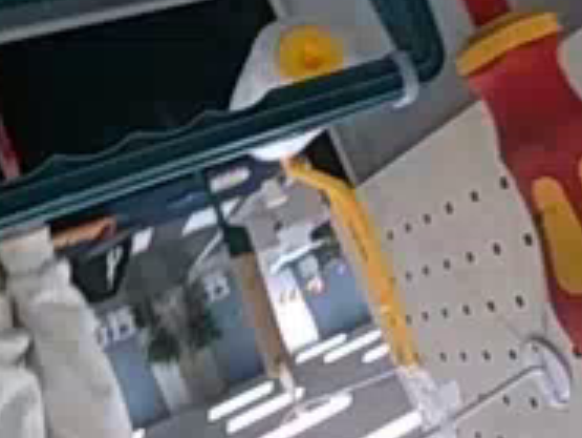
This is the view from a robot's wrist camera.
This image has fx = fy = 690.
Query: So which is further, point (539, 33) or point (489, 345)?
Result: The more distant is point (489, 345).
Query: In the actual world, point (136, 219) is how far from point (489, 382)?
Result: I'd say 1542 millimeters.
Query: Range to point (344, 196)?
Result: I'd say 327 millimeters.
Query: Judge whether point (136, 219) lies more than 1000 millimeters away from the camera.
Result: Yes
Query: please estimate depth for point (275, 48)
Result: Roughly 294 millimeters.
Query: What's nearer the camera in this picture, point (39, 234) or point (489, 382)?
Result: Point (489, 382).
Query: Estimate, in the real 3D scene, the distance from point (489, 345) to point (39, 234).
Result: ~898 millimeters
